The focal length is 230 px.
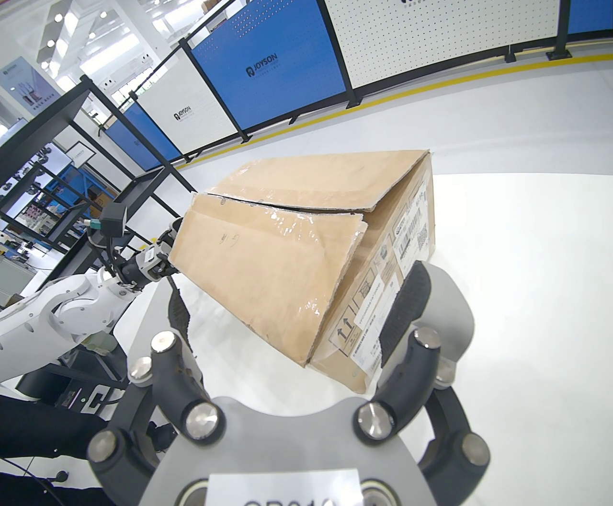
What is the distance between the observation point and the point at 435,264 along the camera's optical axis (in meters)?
0.319

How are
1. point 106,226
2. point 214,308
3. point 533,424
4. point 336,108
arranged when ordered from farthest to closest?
point 336,108, point 214,308, point 106,226, point 533,424

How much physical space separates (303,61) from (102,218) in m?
2.398

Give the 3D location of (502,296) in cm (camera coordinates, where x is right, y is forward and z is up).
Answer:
(24.0, 25.8, -5.6)

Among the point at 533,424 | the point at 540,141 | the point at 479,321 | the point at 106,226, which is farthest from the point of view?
the point at 540,141

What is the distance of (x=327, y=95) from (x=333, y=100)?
7.7cm

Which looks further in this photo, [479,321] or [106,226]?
[106,226]

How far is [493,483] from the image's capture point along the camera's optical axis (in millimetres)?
176

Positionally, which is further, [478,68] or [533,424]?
[478,68]

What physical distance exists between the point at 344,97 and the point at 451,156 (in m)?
1.377

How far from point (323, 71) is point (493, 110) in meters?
1.440

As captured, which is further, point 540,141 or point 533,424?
point 540,141

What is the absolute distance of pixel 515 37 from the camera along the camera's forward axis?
4.589ft

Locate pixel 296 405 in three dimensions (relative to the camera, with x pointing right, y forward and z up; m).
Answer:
(-0.001, 0.302, -0.205)

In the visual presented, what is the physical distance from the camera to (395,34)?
1.669 metres

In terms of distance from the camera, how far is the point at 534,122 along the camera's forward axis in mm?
1135

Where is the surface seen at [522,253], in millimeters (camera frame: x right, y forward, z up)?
(283, 272, -6)

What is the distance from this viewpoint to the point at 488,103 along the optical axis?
139.7 centimetres

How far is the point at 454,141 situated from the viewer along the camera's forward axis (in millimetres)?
1350

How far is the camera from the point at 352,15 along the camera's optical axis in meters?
1.664

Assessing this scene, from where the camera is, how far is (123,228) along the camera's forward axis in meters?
0.376

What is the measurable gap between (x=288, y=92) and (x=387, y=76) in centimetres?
96.3

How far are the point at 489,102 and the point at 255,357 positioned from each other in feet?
6.587
